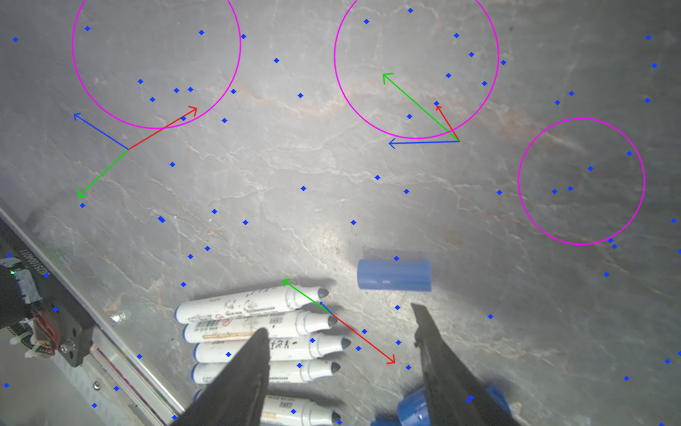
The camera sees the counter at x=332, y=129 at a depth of 0.120 m.
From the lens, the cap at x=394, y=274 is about 0.112 m away.
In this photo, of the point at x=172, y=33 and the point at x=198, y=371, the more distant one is the point at x=198, y=371.
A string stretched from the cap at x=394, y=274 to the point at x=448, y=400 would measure 0.053 m.
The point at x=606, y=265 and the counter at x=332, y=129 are 0.125 m apart.
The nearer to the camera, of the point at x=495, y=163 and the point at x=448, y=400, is the point at x=448, y=400.
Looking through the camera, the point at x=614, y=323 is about 0.094 m away.
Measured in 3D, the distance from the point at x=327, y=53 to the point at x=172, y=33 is 0.105 m.
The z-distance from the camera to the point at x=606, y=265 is 0.092 m.
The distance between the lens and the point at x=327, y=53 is 0.114 m.
